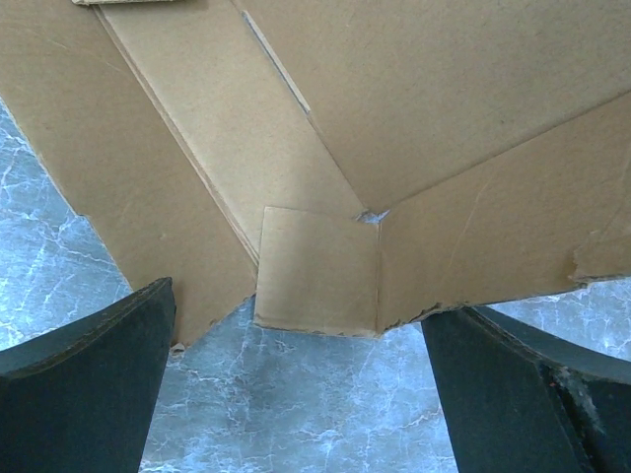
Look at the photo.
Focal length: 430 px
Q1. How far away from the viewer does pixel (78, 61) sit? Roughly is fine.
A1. 17 centimetres

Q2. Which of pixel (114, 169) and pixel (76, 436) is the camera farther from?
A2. pixel (114, 169)

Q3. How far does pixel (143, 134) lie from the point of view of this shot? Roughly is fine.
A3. 18 centimetres

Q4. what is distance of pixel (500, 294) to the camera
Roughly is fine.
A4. 11 centimetres

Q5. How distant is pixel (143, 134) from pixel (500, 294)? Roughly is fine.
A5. 15 centimetres

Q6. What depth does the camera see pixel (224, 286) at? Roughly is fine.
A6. 18 centimetres

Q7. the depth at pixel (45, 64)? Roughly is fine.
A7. 17 centimetres

